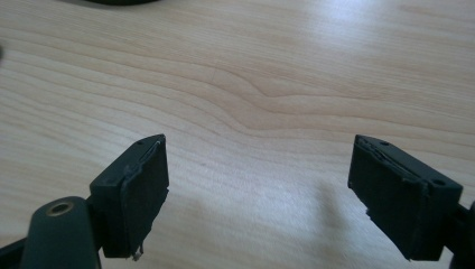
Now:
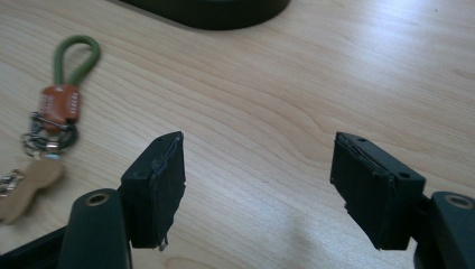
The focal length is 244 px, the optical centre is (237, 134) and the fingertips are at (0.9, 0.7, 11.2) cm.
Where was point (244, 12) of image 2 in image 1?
out of view
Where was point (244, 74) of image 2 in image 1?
[173, 47]
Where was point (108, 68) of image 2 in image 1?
[12, 67]
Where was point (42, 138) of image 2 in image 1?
out of view
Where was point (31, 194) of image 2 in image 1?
out of view
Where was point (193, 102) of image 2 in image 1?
[115, 89]
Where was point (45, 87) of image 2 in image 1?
out of view
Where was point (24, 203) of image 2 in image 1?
out of view
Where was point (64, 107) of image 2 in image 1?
out of view
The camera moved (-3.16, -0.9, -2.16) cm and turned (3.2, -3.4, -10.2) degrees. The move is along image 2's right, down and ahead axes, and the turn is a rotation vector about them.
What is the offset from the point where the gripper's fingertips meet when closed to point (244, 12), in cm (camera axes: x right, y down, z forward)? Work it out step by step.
Match in image 1: out of view, so can't triangulate
Depth by eye ≈ 22.5 cm
Right of the camera = (x − centre x) × depth / focal length = (244 − 237) × 22.5 / 244 = 0.6 cm
Down from the camera = (y − centre y) × depth / focal length = (12 − 134) × 22.5 / 244 = -11.2 cm
From the fingertips = (right, down, depth) − fingertips = (0.6, -11.2, 22.5) − (0.9, 0.7, 11.2) = (-0.3, -11.9, 11.3) cm
Would the fingertips close on that exact spot? no
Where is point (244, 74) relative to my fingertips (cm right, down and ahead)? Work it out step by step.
Match in image 1: (173, 47)
Lens distortion: small
Without the rotation = (173, 47) rotated by (-3.2, 3.4, 10.2) degrees = (204, 55)
Disparity in x = 204 − 244 = -40 px
Pixels from centre = 204 − 237 = -33 px
Depth = (focal length × move right − pixels from centre × move ahead) / disparity = (244 × (-3.16) − (-33) × (-2.16)) / (-40) = (-771.04 − 71.28) / (-40) = -842.32 / (-40) = 21.1 cm
Right of the camera = (x − centre x) × depth / focal length = (244 − 237) × 21.1 / 244 = 0.6 cm
Down from the camera = (y − centre y) × depth / focal length = (74 − 134) × 21.1 / 244 = -5.2 cm
From the fingertips = (right, down, depth) − fingertips = (0.6, -5.2, 21.1) − (0.9, 0.7, 11.2) = (-0.3, -5.9, 9.9) cm
Would the fingertips close on that exact spot? no
